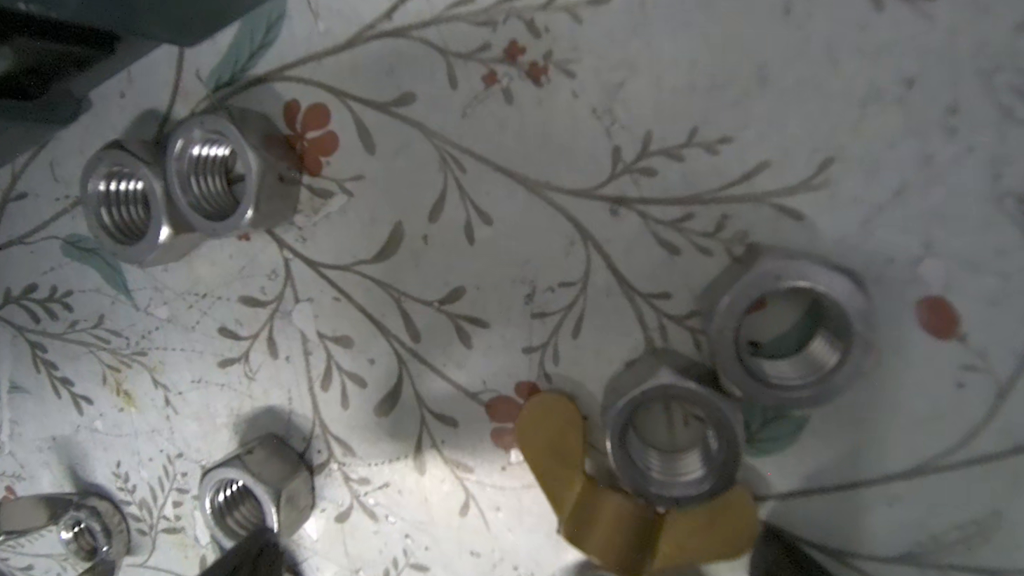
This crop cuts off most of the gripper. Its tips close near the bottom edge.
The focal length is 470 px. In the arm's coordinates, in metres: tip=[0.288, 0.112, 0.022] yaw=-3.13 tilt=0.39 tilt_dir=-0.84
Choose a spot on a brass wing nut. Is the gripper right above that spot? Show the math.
Brass wing nut: at (634, 516)
Going straight down, the gripper lands at: (528, 509)
Offset right in the picture: about 0.024 m
Offset up in the picture: about 0.011 m
Picture right, in the arm's axes = (cos(yaw), sin(yaw)) = (cos(-3.13), sin(-3.13)) = (-1.000, -0.012)
Picture up, in the arm's axes = (-sin(yaw), cos(yaw)) = (0.012, -1.000)
Move = offset right * picture right + offset up * picture up = 0.024 * (-1.000, -0.012) + 0.011 * (0.012, -1.000) = (-0.024, -0.011) m
Goal = tip + move = (0.288, 0.112) + (-0.024, -0.011) = (0.264, 0.101) m
Distance to move = sqrt((-0.024)^2 + (-0.011)^2) = 0.026 m
Lined up (within 0.02 m)? 0.026 >= 0.02, so no
